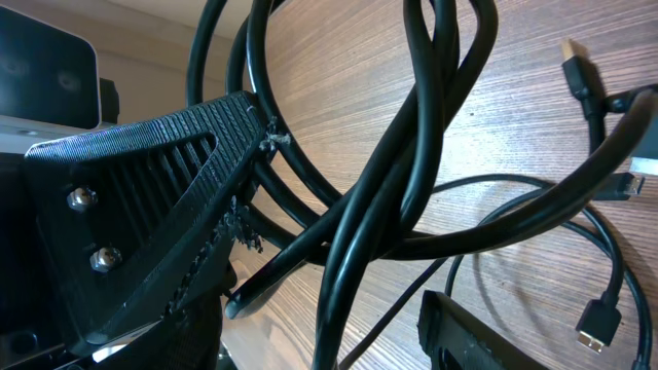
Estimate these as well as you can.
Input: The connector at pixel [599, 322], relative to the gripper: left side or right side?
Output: Right.
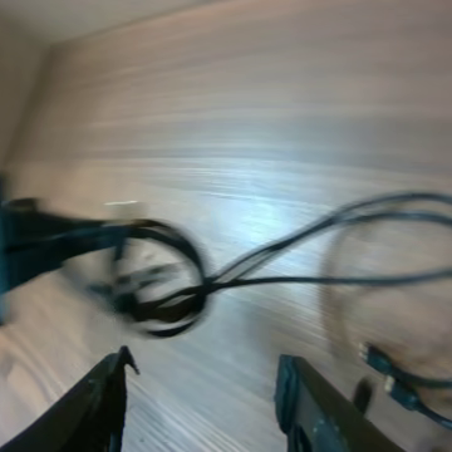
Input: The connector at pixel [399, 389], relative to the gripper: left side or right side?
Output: Right.
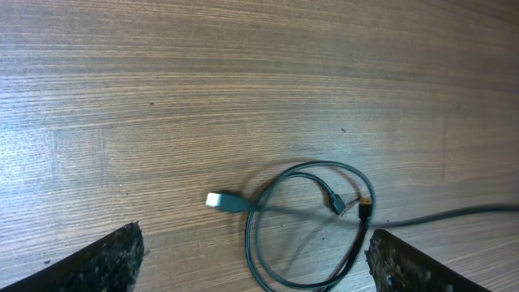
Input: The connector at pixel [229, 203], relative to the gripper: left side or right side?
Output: Left.
